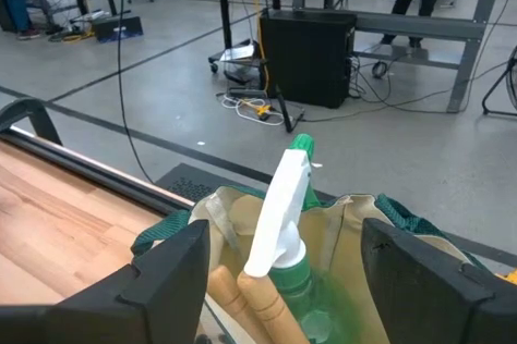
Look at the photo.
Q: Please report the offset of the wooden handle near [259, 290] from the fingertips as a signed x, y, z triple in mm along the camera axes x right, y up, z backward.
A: (-8, -40, -67)
